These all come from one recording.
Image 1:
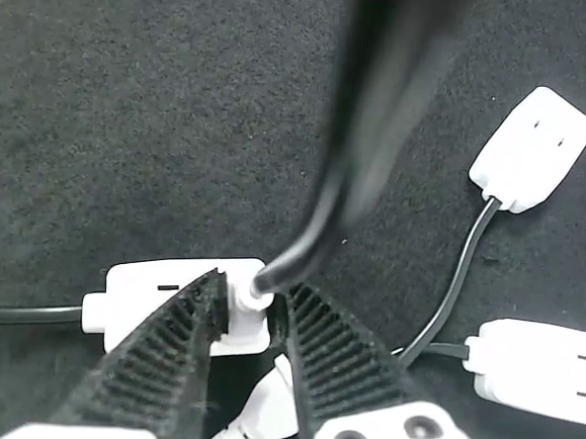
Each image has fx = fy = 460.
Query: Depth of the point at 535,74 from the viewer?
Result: 211 millimetres
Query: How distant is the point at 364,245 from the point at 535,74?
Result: 118 millimetres
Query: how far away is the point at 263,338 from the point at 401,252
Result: 69 millimetres
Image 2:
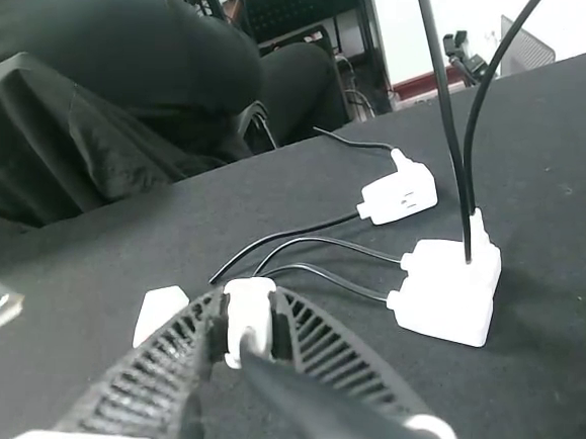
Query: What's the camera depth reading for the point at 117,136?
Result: 430 millimetres
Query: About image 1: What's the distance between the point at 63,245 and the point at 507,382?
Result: 151 millimetres
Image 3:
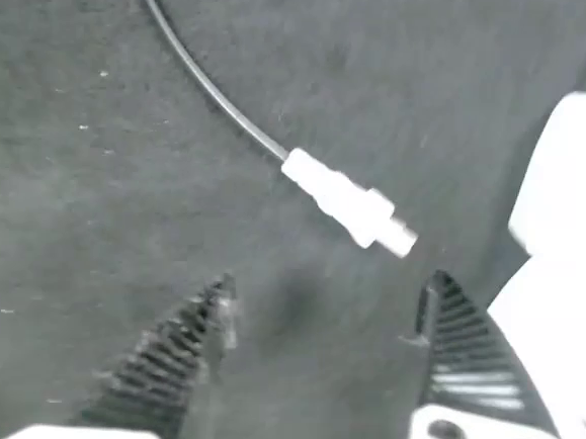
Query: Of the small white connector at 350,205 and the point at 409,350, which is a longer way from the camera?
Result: the point at 409,350
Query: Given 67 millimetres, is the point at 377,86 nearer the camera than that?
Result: no
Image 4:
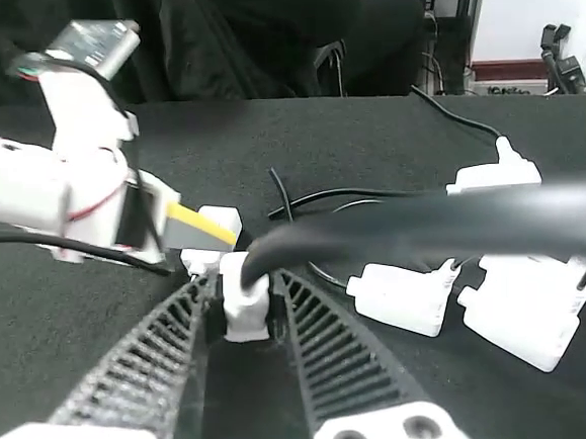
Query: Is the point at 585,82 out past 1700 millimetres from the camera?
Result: no
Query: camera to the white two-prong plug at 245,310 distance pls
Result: 117 millimetres
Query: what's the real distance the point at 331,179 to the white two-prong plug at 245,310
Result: 241 millimetres
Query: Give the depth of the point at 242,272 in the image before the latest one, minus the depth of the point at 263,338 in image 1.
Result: 55 millimetres
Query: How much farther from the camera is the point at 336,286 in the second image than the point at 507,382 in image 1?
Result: 161 millimetres
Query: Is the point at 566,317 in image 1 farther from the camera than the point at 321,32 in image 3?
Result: yes
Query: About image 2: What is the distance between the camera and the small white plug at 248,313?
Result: 118 millimetres
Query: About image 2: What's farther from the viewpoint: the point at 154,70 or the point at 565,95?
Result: the point at 154,70
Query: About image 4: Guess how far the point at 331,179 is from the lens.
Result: 349 millimetres
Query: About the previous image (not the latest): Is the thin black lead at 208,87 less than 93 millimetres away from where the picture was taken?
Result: no
